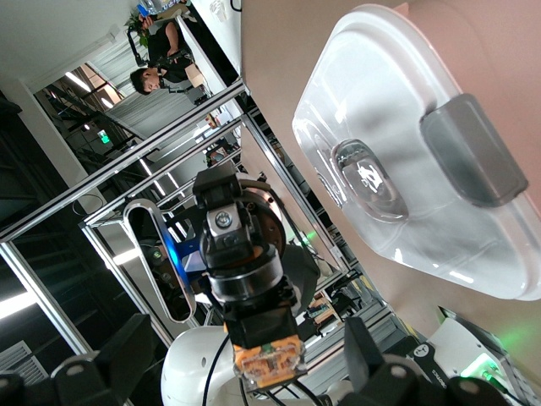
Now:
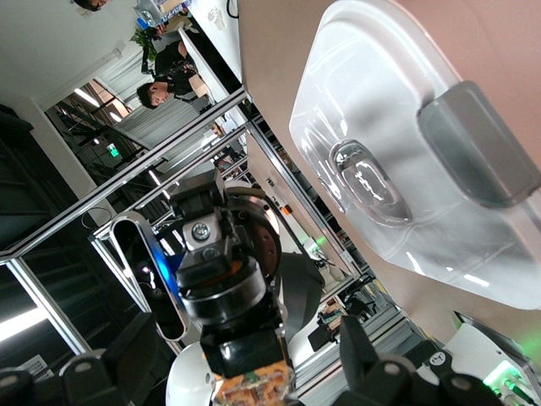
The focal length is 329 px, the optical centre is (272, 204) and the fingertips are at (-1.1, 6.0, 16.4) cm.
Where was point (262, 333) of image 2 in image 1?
[279, 310]
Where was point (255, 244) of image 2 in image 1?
[263, 233]
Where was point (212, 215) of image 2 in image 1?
[233, 205]
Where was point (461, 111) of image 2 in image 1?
[460, 120]
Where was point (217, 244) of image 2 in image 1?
[238, 232]
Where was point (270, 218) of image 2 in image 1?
[275, 210]
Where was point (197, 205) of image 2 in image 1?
[218, 195]
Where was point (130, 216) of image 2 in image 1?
[143, 203]
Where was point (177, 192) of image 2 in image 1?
[200, 183]
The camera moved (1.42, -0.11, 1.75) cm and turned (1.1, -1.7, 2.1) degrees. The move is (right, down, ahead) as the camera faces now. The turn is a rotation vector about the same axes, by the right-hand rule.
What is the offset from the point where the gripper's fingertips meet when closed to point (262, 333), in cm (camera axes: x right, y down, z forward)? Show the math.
Match in image 1: (279, 310)
Lens distortion: small
Corrected for the turn = (279, 310) rotated by (-1.1, 1.7, -2.1) degrees = (293, 317)
Shift in x = 293 - 262 = 31 px
Pixels from centre = 293 - 272 = 21 px
Depth = (focal length × move right - pixels from centre × move ahead) / shift = (329 × 1.42 - 21 × 1.75) / 31 = (467.18 - 36.75) / 31 = 430.43 / 31 = 13.9 cm
Right of the camera = (x - centre x) × depth / focal length = (262 - 272) × 13.9 / 329 = -0.4 cm
Down from the camera = (y - centre y) × depth / focal length = (333 - 204) × 13.9 / 329 = 5.5 cm
From the fingertips = (right, down, depth) - fingertips = (-0.4, 5.5, 13.9) - (-1.1, 6.0, 16.4) = (0.7, -0.5, -2.5) cm
Between the fingers? yes
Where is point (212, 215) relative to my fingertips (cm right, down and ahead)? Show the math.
Match in image 1: (233, 205)
Lens distortion: small
Corrected for the turn = (233, 205) rotated by (-1.1, 1.7, -2.1) degrees = (243, 213)
Shift in x = 243 - 212 = 31 px
Pixels from centre = 243 - 272 = -29 px
Depth = (focal length × move right - pixels from centre × move ahead) / shift = (329 × 1.42 - (-29) × 1.75) / 31 = (467.18 - (-50.75)) / 31 = 517.93 / 31 = 16.7 cm
Right of the camera = (x - centre x) × depth / focal length = (212 - 272) × 16.7 / 329 = -3.0 cm
Down from the camera = (y - centre y) × depth / focal length = (215 - 204) × 16.7 / 329 = 0.6 cm
From the fingertips = (right, down, depth) - fingertips = (-3.0, 0.6, 16.7) - (-1.1, 6.0, 16.4) = (-1.9, -5.4, 0.3) cm
Between the fingers? no
